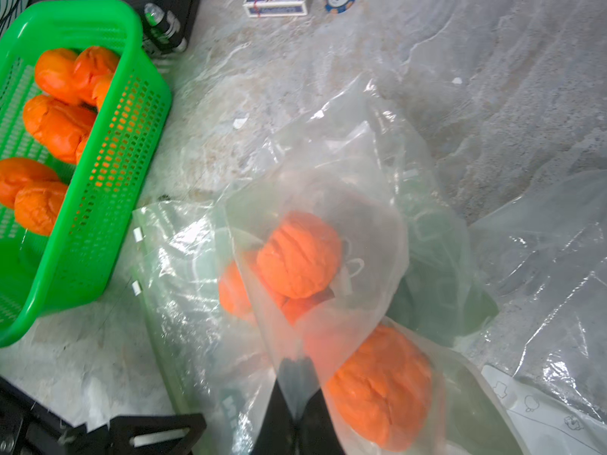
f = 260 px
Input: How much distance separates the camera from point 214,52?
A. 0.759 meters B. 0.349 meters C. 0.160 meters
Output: B. 0.349 meters
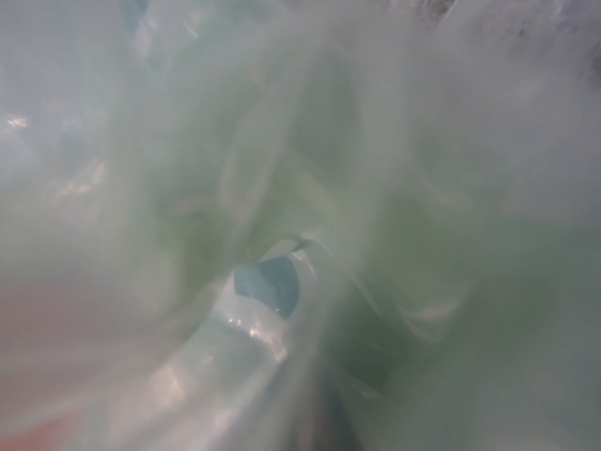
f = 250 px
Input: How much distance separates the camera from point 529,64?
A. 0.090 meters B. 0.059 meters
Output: A. 0.090 meters
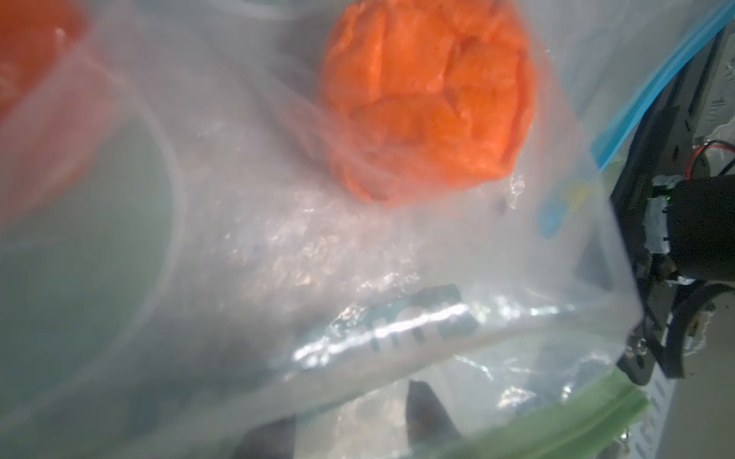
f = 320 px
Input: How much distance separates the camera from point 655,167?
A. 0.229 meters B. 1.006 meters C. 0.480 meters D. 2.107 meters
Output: A. 0.229 meters
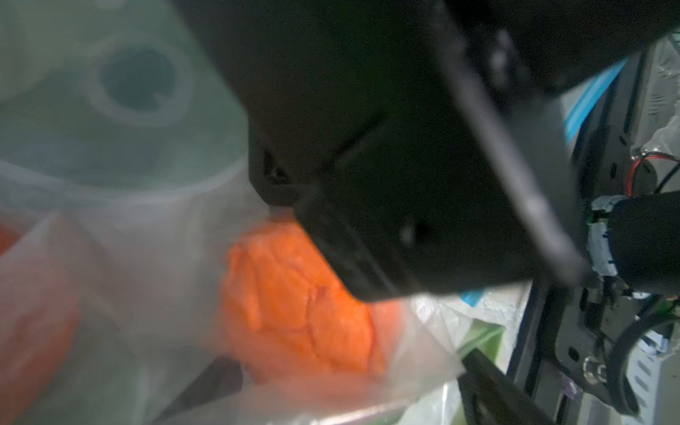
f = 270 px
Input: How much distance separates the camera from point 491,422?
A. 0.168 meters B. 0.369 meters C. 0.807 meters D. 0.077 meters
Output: D. 0.077 meters
